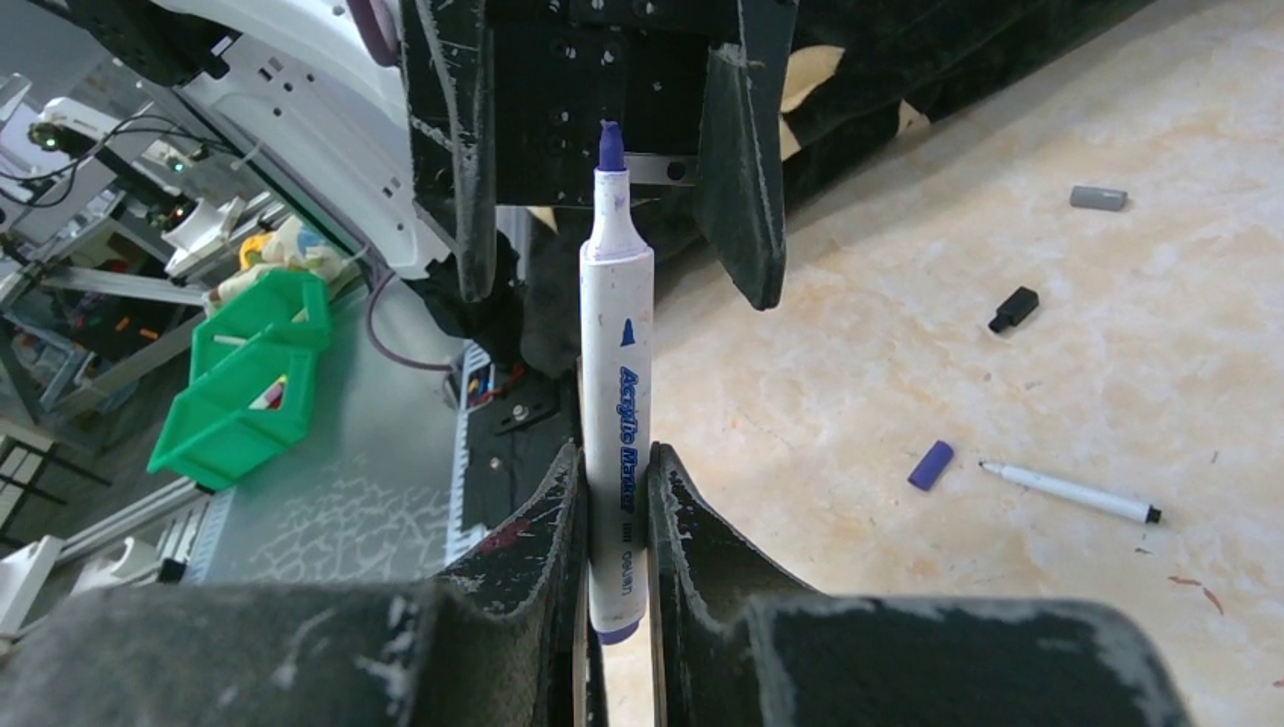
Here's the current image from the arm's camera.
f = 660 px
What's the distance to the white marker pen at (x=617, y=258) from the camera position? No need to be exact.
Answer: 11 cm
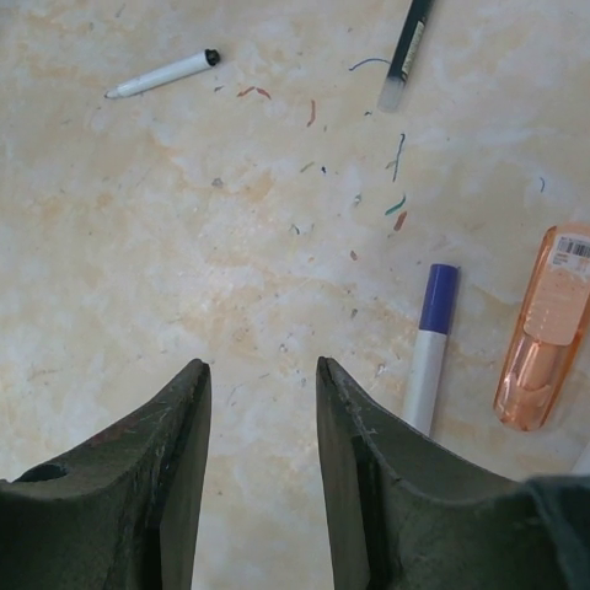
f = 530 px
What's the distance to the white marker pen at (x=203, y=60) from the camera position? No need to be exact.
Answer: 31 cm
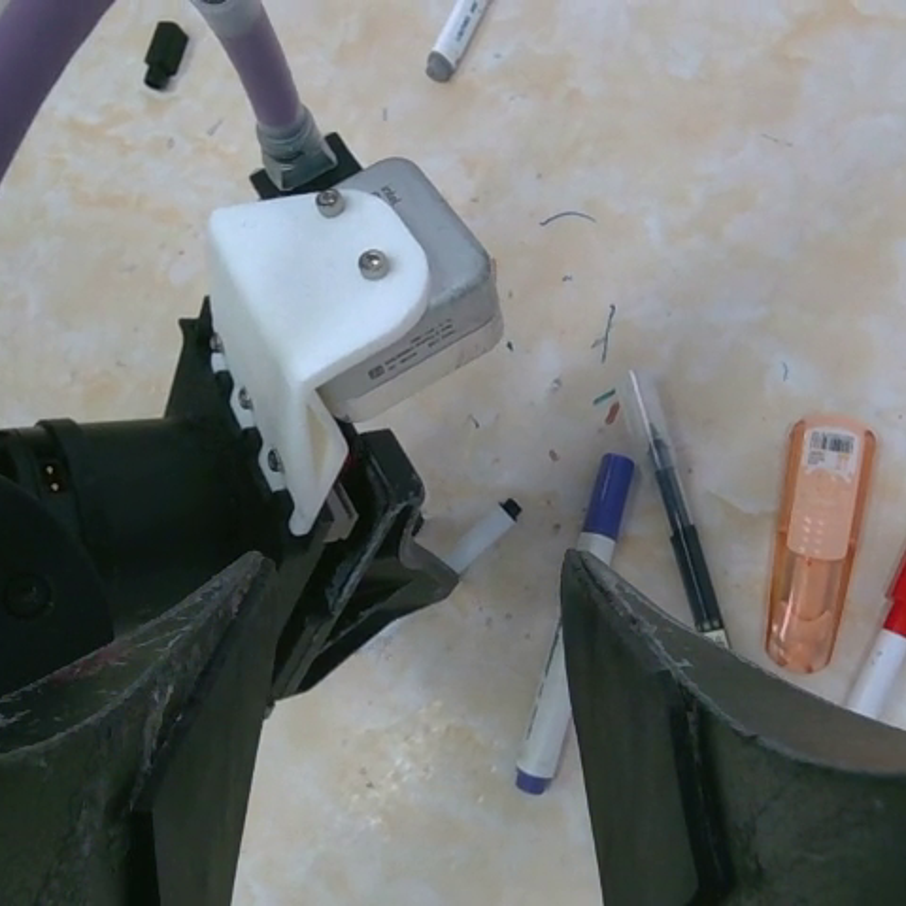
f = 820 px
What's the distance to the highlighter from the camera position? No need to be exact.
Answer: 27 cm
